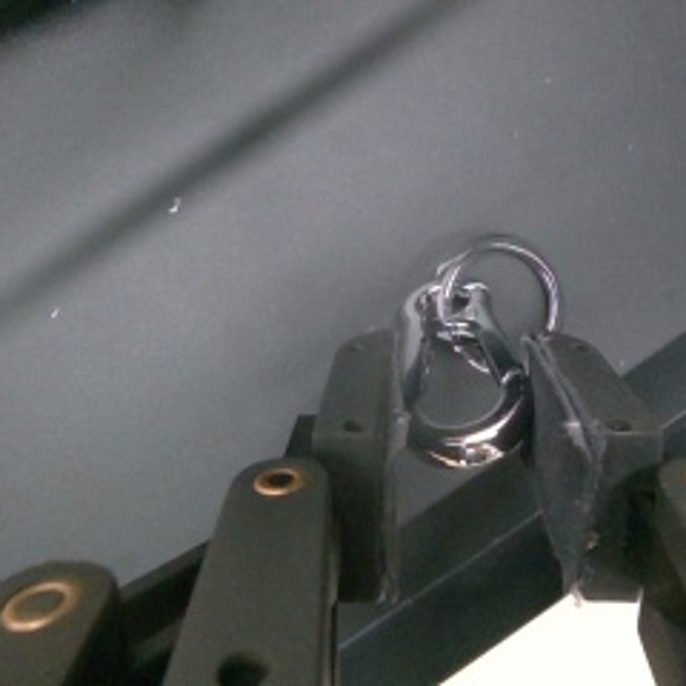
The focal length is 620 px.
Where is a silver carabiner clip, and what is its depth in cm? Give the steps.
Pixel: (447, 318)
Opposite edges: (405, 331), (520, 363)
Apparent size = √((520 - 405)² + (363 - 331)²) = 119 px
Physical size ≈ 2.1 cm
Distance = focal length × physical size / apparent size = 620 × 2.1 / 119 = 10.9 cm
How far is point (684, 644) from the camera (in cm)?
6.6
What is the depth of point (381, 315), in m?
0.135
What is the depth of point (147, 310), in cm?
13.0
